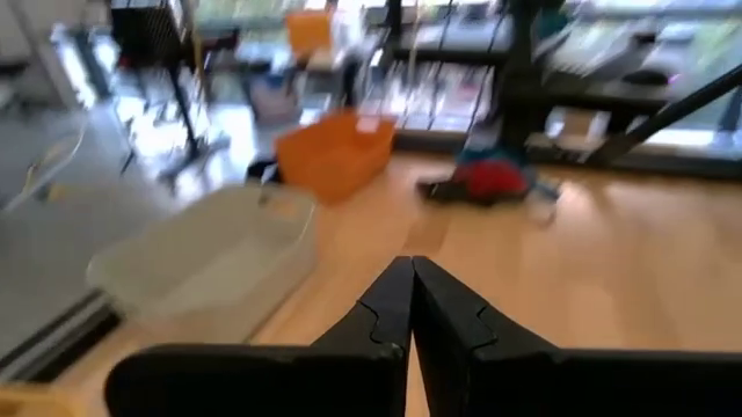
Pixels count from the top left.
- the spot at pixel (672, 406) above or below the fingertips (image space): below
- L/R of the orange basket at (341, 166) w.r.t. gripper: left
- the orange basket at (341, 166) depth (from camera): 54.3 cm
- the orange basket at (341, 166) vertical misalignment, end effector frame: 6.8 cm down
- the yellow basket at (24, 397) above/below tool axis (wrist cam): 12.9 cm down
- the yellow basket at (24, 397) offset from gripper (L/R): 22.3 cm left
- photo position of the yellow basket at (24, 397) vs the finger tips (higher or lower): lower
